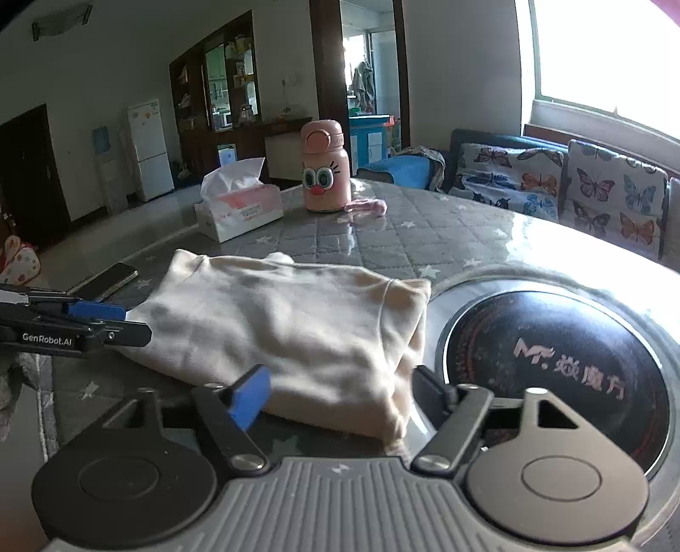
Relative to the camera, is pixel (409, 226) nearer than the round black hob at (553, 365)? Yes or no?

No

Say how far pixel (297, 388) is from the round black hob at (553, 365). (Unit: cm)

Roughly 20.3 cm.

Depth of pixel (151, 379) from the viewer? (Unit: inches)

8.9 in from the camera.

